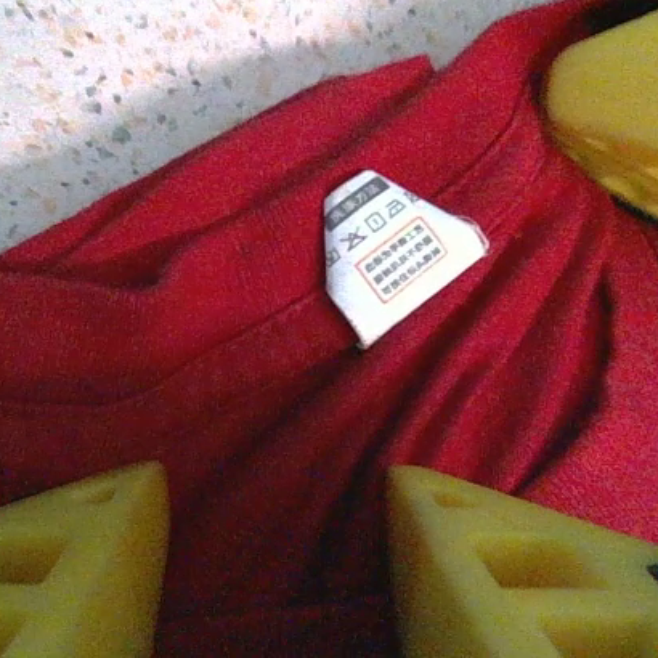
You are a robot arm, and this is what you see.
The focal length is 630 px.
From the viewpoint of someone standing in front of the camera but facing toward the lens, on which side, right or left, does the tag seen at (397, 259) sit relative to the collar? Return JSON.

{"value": "left"}

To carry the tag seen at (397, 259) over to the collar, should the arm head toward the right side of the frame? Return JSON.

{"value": "no"}

